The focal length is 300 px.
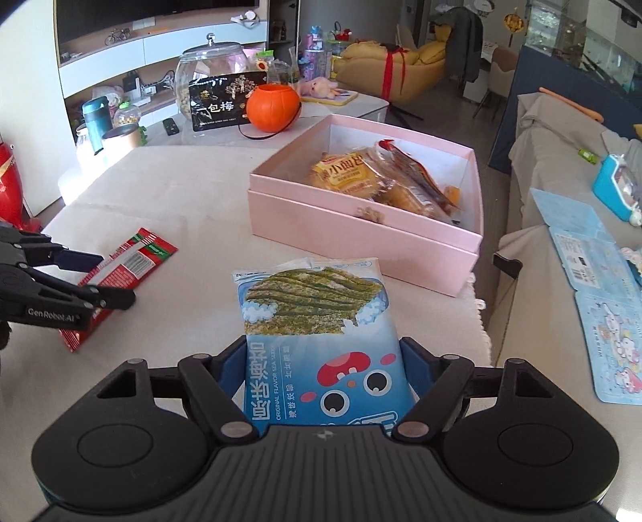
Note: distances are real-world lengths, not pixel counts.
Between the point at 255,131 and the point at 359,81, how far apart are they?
48.84 inches

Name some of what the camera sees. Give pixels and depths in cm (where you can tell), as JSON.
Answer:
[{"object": "black plum box", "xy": [217, 105], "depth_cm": 73.9}, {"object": "teal toy", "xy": [618, 193]}, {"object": "glass jar", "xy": [209, 68]}, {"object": "open pink box", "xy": [361, 225], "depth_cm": 22.6}, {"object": "red packet", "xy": [124, 269], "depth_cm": 23.3}, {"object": "blue seaweed snack bag", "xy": [317, 317], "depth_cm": 13.0}]

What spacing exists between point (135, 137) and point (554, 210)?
960mm

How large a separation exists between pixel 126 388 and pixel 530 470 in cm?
10.3

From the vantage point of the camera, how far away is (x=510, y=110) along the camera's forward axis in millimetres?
1370

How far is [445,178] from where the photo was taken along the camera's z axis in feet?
1.15

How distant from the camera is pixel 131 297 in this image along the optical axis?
0.21m

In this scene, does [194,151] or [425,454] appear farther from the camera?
[194,151]

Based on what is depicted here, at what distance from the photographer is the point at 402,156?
263 millimetres

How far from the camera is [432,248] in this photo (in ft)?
0.71

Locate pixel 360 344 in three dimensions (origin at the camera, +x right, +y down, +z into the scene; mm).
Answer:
(15, 31, 124)

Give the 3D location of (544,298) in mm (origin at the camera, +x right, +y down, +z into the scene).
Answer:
(374, 47, 409)

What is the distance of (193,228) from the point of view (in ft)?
0.93

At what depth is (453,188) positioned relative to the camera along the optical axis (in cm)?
32.3

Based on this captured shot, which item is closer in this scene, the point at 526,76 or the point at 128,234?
the point at 128,234

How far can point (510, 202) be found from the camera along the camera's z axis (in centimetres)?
119.7

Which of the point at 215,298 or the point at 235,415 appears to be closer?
the point at 235,415

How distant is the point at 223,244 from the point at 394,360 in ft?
0.67
